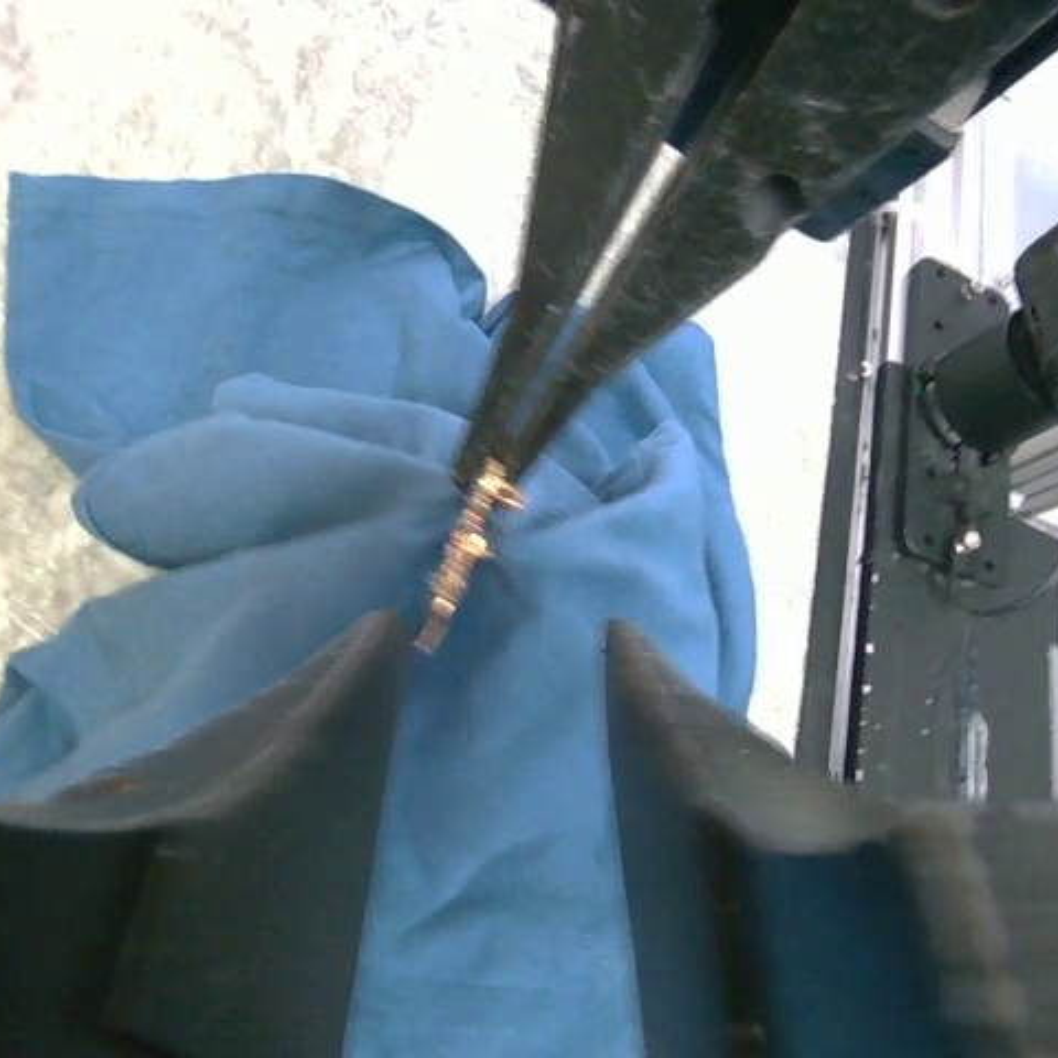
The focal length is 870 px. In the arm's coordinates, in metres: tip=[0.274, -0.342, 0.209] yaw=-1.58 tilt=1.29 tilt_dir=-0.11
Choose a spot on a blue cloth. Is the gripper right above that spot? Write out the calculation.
Blue cloth: pixel (252, 358)
Going straight down, the gripper lands at: (352, 769)
Gap right in the picture ~ -0.056 m
Gap up in the picture ~ 0.158 m
Picture right, in the arm's axes = (cos(yaw), sin(yaw)) = (cos(-1.58), sin(-1.58)) = (-0.009, -1.000)
Picture up, in the arm's axes = (-sin(yaw), cos(yaw)) = (1.000, -0.009)
Move = gap right * picture right + gap up * picture up = -0.056 * (-0.009, -1.000) + 0.158 * (1.000, -0.009) = (0.159, 0.055) m
Target = tip + move = (0.274, -0.342) + (0.159, 0.055) = (0.433, -0.287) m
Length of the move = sqrt(0.159**2 + 0.055**2) = 0.168 m
Lined up (within 0.02 m)? 0.168 >= 0.02, so no
